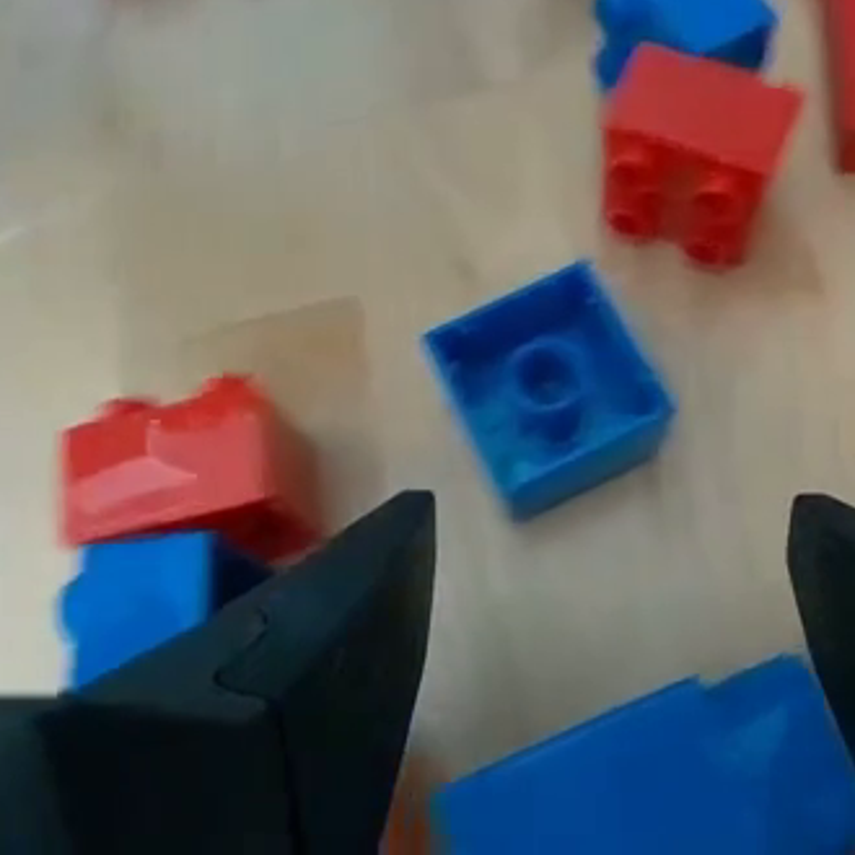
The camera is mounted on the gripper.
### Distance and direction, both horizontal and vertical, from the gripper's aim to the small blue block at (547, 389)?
9 mm left, then 8 mm up

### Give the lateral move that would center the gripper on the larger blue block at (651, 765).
4 mm right

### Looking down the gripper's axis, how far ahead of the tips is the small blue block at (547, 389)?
Around 39 mm

